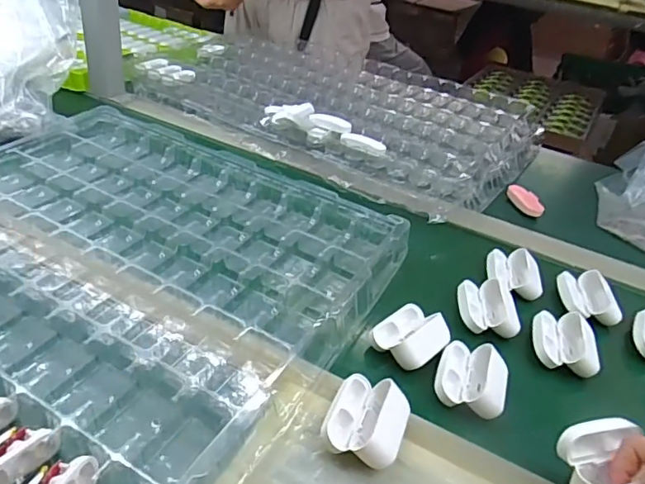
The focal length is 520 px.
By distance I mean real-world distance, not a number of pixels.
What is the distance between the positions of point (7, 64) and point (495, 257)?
67.9cm

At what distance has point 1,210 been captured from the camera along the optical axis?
549 mm

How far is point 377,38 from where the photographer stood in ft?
6.449

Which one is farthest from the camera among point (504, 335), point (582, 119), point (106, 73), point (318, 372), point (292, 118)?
point (582, 119)

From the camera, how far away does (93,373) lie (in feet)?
1.292

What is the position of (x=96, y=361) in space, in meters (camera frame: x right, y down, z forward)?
(-0.177, 0.093, 0.400)

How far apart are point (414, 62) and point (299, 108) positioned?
158.0 cm

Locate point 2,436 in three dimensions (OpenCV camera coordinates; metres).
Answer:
(-0.207, 0.126, 0.329)

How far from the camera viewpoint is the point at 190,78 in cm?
84.6

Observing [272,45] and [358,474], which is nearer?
[358,474]

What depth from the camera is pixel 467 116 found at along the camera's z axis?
86.7 cm

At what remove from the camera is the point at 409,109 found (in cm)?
87.3

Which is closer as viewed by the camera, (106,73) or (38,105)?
(38,105)

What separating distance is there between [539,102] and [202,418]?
1929 millimetres

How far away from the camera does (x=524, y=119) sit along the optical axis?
857 mm

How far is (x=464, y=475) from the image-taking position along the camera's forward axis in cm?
37.7

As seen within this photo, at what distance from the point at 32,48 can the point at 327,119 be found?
1.404 ft

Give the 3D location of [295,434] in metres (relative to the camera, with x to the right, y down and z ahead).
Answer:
(-0.020, 0.137, 0.373)

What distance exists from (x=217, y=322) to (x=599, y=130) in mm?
2374

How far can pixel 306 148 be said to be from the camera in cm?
72.6

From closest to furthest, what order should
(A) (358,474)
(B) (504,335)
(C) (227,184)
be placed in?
(A) (358,474)
(B) (504,335)
(C) (227,184)

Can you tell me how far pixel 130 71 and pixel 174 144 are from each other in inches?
11.17

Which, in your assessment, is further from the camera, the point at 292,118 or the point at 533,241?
the point at 292,118
